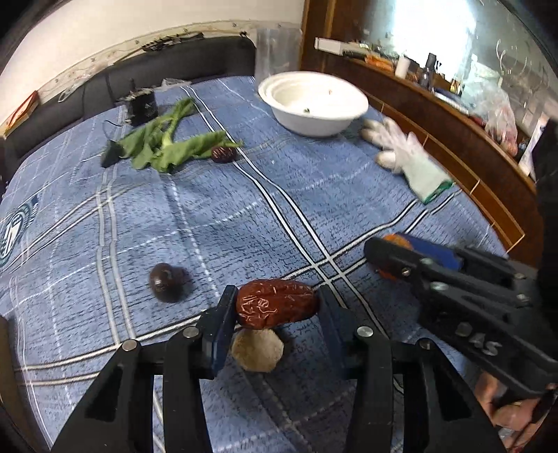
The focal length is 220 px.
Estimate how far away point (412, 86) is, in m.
0.425
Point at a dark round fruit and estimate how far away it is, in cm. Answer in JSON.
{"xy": [164, 281], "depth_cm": 11.7}
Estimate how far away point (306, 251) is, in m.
0.158
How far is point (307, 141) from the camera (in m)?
0.248
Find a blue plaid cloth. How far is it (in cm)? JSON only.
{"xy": [216, 223], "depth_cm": 16.4}
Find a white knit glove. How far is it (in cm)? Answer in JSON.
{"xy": [406, 153], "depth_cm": 22.5}
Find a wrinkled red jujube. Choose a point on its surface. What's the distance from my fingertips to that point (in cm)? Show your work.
Where the fingertips would meet: at (277, 290), depth ≈ 13.1 cm
Wrinkled red jujube: at (277, 303), depth ≈ 10.7 cm
Ahead = object depth − fingertip depth = 10.7 − 13.1 = -2.4 cm
Right of the fingertips ≈ 0.0 cm
Down from the fingertips ≈ 0.1 cm
Distance = √(ahead² + right² + down²) = √((-2.4)² + 0.0² + 0.1²) = 2.4 cm
